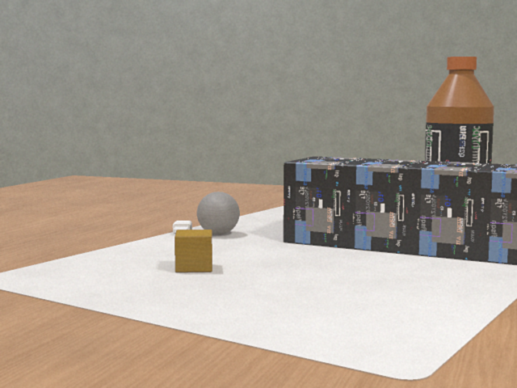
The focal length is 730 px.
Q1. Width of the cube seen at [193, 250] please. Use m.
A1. 0.027 m

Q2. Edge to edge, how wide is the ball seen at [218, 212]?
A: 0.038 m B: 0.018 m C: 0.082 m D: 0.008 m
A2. A

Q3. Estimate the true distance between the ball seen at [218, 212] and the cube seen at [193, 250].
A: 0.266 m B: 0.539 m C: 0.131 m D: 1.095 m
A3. C

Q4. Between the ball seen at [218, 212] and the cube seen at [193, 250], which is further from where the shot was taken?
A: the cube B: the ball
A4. B

